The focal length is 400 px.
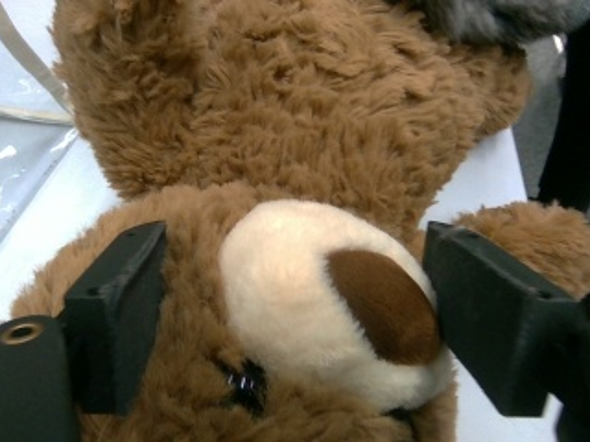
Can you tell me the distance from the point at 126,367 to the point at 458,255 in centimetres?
6.7

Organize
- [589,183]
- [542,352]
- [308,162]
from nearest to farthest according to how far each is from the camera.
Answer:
1. [542,352]
2. [308,162]
3. [589,183]

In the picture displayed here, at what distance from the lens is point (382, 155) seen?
0.495ft

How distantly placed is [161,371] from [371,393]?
0.042 metres

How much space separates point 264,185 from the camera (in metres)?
0.149

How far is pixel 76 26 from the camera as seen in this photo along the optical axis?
123mm

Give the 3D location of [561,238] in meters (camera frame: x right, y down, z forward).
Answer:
(0.093, 0.006, 0.149)

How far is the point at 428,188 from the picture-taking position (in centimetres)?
15.9

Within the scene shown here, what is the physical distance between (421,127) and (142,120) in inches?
4.15

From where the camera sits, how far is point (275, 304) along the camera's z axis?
0.081 meters

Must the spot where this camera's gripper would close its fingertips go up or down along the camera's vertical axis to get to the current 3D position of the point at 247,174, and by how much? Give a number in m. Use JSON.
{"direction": "up", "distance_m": 0.024}

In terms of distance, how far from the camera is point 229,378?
0.081m

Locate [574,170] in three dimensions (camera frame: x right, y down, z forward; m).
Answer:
(0.293, -0.054, 0.447)

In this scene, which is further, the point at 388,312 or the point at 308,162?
the point at 308,162

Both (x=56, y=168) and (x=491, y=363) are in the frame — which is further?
(x=56, y=168)

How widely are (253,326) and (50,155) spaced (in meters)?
0.253

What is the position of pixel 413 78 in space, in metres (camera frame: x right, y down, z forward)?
(0.046, -0.056, 0.160)

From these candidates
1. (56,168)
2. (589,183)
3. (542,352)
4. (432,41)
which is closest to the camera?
(542,352)

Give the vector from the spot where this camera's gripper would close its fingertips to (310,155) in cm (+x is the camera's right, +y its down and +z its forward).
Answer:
(0.5, -3.1, 3.7)

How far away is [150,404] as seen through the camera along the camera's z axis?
0.256ft

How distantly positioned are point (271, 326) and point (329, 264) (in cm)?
1.8

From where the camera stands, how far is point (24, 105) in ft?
0.961

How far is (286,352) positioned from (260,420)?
1.5 centimetres

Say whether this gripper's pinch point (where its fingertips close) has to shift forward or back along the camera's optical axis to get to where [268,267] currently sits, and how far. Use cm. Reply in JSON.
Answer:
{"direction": "back", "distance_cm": 2.7}

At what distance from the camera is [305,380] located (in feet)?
0.256

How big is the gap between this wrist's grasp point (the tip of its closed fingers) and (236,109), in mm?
68

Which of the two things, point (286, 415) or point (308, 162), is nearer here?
point (286, 415)
